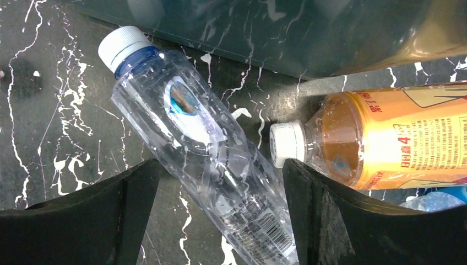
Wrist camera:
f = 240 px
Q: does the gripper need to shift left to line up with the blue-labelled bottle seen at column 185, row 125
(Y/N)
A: Y.
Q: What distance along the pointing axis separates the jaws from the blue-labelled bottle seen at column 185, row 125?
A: 0.5 inches.
